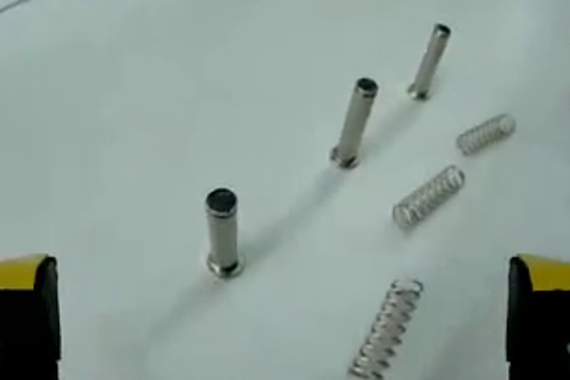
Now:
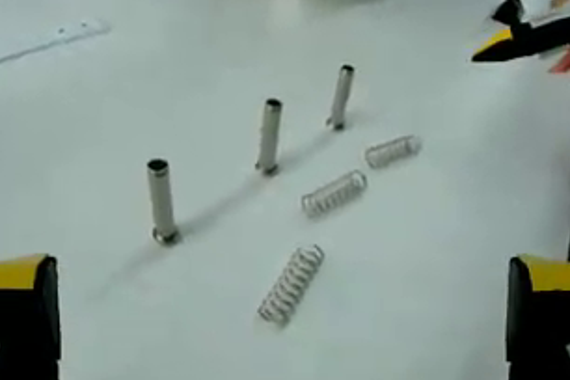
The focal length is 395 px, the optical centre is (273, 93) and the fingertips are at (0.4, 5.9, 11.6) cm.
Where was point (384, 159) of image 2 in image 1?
[477, 144]
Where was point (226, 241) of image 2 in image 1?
[303, 262]
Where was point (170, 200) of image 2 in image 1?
[234, 235]
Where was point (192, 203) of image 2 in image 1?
[256, 218]
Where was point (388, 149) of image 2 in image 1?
[481, 133]
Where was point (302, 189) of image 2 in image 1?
[391, 191]
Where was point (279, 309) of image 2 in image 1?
[374, 363]
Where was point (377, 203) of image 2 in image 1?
[475, 204]
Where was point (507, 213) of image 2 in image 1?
out of view
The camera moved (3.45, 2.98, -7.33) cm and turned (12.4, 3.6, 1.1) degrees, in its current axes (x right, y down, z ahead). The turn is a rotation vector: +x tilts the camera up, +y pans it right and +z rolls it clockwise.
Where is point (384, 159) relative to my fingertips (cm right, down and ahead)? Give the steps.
Same point in image 1: (477, 144)
Lens distortion: too large to triangulate
Estimated depth ≈ 30.7 cm
Right of the camera ≈ 9.0 cm
Down from the camera ≈ 5.4 cm
From the fingertips = (right, down, depth) - fingertips = (9.0, 5.4, 30.7) - (0.4, 5.9, 11.6) = (8.6, -0.5, 19.1) cm
Would closing now pinch that exact spot? no
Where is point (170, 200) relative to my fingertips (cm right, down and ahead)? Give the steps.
Same point in image 1: (234, 235)
Lens distortion: small
Without the rotation = (234, 235) rotated by (-12.4, -3.6, -1.1) degrees = (207, 344)
Shift in y = 344 - 200 = 144 px
Pixels from centre = 344 - 93 = 251 px
Depth = (focal length × move down - pixels from centre × move ahead) / shift = (395 × 2.98 - 251 × (-7.33)) / 144 = (1177.1 - (-1839.83)) / 144 = 3016.93 / 144 = 21.0 cm
Right of the camera ≈ -5.8 cm
Down from the camera ≈ 6.0 cm
From the fingertips = (right, down, depth) - fingertips = (-5.8, 6.0, 21.0) - (0.4, 5.9, 11.6) = (-6.2, 0.1, 9.4) cm
Would closing now pinch that exact spot? no
